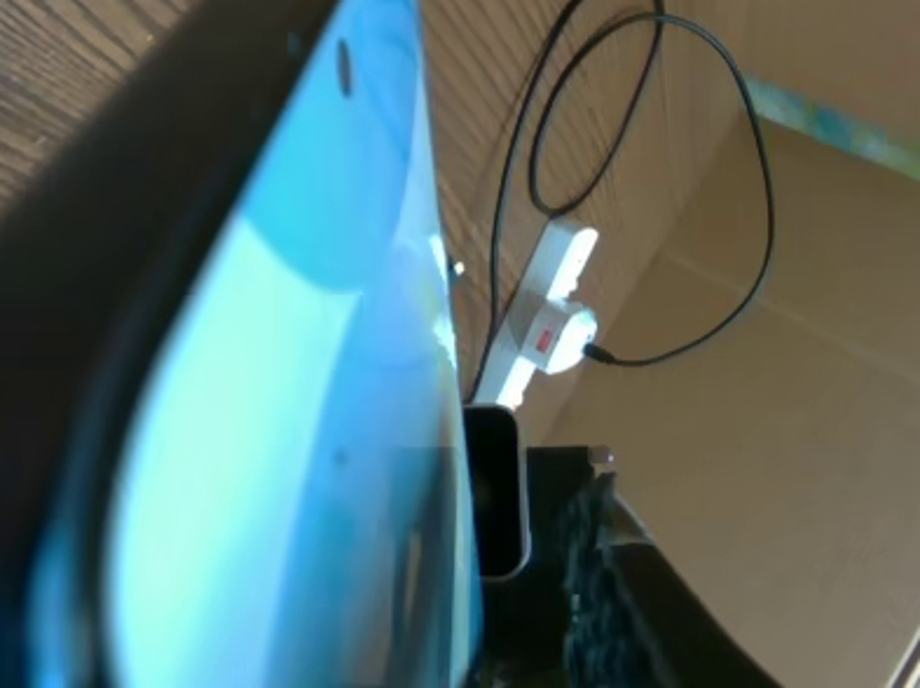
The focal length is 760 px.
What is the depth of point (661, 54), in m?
0.59
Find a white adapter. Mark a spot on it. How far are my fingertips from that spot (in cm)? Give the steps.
Where the fingertips would meet: at (432, 537), depth ~ 9.5 cm
White adapter: at (548, 326), depth ~ 55.5 cm
Forward = object depth - fingertip depth = 55.5 - 9.5 = 46.0 cm
Right of the fingertips ~ 8.0 cm
Down from the fingertips ~ 0.8 cm
Total distance = sqrt(forward**2 + right**2 + down**2) = sqrt(46.0**2 + 8.0**2 + 0.8**2) = 46.7 cm
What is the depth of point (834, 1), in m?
0.71
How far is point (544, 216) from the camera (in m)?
0.55
